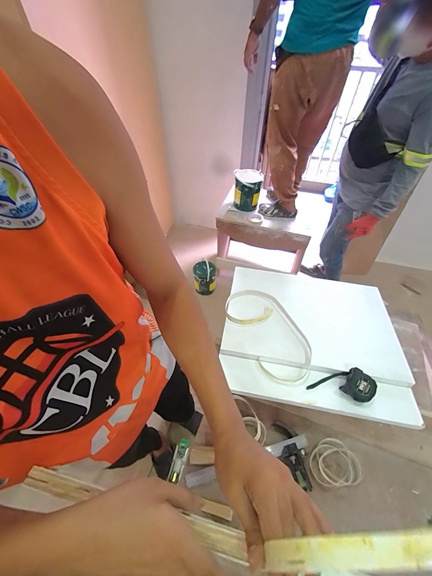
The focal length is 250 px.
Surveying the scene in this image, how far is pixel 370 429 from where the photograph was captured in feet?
2.089

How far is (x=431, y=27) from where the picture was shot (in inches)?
36.79

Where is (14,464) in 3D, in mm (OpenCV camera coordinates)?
(-238, 208, 292)

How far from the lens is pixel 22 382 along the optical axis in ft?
0.817

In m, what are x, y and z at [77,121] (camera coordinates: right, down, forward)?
(-0.108, -0.130, 0.192)

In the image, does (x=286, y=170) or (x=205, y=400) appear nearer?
(x=205, y=400)

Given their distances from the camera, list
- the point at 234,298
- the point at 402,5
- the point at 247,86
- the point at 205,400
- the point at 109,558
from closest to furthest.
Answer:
the point at 109,558 < the point at 205,400 < the point at 234,298 < the point at 402,5 < the point at 247,86

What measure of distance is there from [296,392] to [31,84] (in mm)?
679

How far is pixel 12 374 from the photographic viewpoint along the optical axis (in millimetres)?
236

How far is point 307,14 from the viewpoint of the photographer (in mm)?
938

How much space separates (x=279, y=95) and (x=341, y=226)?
0.733 m

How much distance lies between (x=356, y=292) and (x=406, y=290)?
4.831 feet

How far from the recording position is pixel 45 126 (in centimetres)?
18.2

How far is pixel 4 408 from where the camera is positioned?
233mm

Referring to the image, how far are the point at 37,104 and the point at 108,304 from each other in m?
0.181

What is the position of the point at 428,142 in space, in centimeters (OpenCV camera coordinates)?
(86.0, -59.1, 100.2)

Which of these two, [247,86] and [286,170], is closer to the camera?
[286,170]

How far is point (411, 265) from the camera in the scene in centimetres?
214.1

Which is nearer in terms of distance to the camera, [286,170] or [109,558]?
[109,558]

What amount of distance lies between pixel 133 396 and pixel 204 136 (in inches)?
100.25

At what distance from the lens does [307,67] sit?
3.336 ft

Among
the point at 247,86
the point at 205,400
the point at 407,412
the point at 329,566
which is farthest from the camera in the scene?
the point at 247,86

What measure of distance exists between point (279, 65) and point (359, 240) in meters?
1.152
